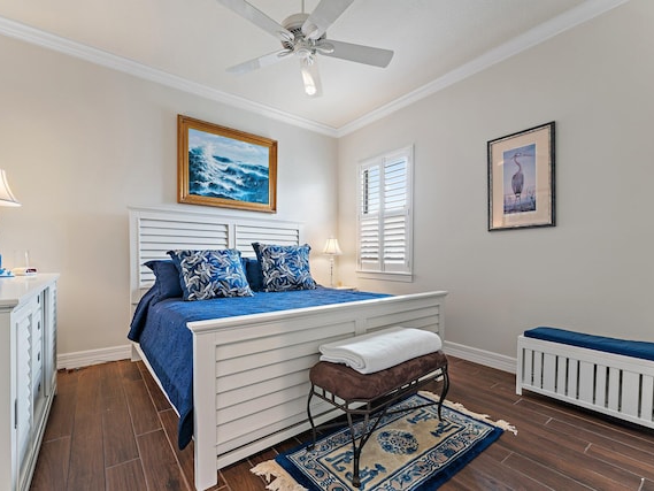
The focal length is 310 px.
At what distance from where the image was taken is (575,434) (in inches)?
72.8

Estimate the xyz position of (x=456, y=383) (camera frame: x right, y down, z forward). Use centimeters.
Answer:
(105, 112, 254)

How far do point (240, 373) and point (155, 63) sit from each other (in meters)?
3.05

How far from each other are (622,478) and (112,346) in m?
3.67

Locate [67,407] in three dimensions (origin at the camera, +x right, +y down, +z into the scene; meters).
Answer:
(-1.74, 1.08, 2.00)

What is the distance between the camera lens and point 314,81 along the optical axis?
2295 millimetres

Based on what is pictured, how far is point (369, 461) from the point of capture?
154 centimetres

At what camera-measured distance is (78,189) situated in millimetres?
2693

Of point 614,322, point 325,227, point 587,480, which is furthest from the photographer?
point 325,227

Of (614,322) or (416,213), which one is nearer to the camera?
(614,322)

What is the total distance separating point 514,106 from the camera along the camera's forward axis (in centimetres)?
277

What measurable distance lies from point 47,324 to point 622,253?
3893 millimetres

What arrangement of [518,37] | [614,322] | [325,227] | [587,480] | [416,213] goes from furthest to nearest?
[325,227] > [416,213] > [518,37] > [614,322] > [587,480]

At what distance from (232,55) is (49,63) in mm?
1546

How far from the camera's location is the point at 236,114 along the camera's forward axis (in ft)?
11.9

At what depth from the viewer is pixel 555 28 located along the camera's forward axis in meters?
2.47

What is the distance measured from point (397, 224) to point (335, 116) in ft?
5.62

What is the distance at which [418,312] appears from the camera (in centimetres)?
247

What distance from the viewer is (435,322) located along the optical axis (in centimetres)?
261

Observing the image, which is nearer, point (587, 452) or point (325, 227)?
point (587, 452)

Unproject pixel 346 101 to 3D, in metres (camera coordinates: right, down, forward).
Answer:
(0.23, -1.74, 3.75)

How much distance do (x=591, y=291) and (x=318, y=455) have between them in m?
2.26
